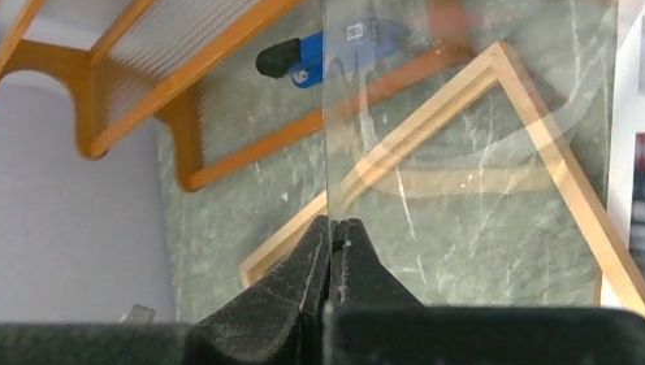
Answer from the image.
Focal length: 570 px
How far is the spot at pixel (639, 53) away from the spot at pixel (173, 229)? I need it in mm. about 718 mm
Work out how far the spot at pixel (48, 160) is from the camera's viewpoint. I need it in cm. about 87.4 cm
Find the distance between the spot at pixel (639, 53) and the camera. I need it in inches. about 14.5 in
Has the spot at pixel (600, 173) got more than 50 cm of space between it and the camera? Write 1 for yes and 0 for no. 0
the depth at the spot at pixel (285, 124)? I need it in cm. about 68.5 cm
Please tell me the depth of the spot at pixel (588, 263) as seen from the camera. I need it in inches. about 15.6 in
